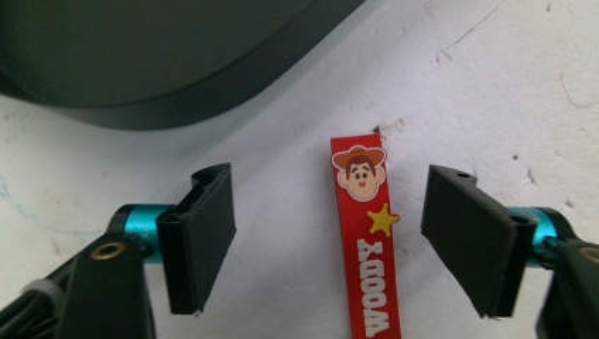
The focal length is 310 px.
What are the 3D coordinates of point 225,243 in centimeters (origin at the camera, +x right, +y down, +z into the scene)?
(-2.1, 2.1, 8.8)

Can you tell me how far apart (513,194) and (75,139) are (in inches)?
6.50

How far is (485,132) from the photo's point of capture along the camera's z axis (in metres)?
0.115

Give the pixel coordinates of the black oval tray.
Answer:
(177, 99)

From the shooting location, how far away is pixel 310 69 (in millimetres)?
118

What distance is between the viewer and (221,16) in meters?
0.120

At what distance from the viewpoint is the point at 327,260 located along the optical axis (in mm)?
110

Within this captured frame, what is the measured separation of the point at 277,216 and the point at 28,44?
116mm

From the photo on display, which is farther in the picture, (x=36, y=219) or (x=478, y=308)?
(x=36, y=219)

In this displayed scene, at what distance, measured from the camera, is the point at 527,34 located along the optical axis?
11.9cm

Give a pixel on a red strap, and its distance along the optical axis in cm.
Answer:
[368, 239], 9.8 cm

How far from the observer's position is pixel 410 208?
11.2cm

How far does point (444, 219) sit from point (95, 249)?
8.4 cm

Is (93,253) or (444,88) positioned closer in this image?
(93,253)

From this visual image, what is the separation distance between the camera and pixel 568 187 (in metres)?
0.112

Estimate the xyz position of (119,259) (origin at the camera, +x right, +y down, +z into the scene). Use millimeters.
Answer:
(-36, 18, 61)

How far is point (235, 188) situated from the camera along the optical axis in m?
0.113

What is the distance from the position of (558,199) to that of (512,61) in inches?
2.17
